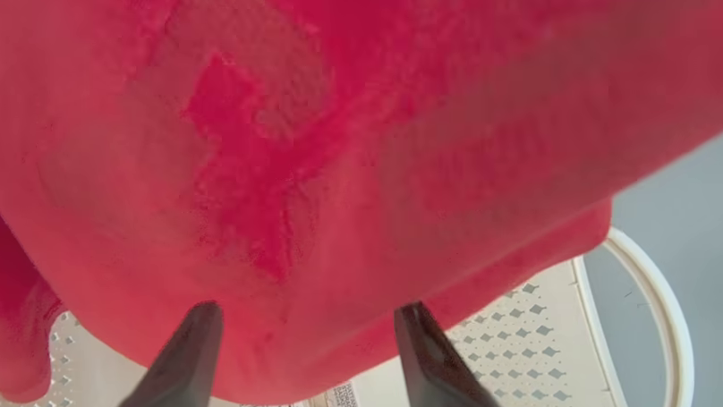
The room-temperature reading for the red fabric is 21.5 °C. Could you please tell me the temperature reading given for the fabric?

The temperature reading given for the fabric is 21.5 °C.

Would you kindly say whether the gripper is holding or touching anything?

The two dark fingers are apart with the red fabric right in front of them, but it isn't clear whether they are touching it.

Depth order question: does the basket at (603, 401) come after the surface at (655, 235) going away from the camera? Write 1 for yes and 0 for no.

0

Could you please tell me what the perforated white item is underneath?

Soft red fabric

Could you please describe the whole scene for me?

A piece of soft, plush-looking red fabric fills most of the view, with lighter and darker patches across it. Behind it is a white perforated item with a curved white handle-like part at the right, against a grey-blue background. Two dark gripper fingertips show at the bottom edge.

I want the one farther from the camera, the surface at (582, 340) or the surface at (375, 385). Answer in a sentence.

It would be the surface at (375, 385).

